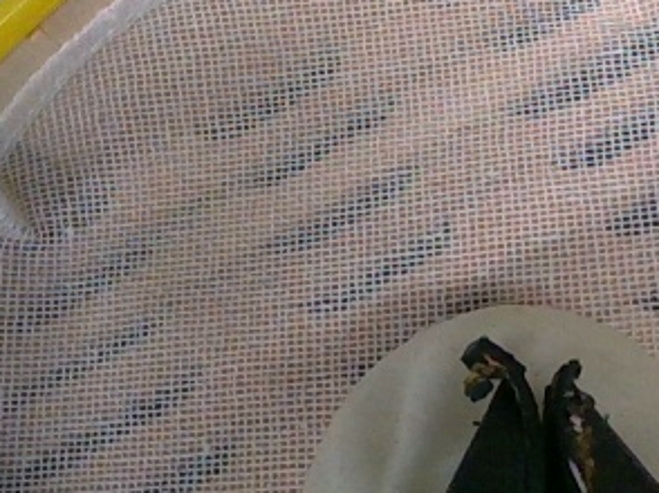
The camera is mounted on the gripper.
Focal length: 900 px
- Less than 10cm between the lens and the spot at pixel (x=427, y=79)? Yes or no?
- no
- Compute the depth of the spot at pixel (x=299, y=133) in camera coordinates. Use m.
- approx. 0.162m
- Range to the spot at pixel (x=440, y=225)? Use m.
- approx. 0.150m
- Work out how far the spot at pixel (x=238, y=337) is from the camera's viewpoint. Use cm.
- approx. 15.5cm
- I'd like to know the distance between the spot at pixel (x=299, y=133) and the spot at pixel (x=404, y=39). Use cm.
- approx. 2.5cm
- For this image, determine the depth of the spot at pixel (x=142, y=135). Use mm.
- approx. 165mm
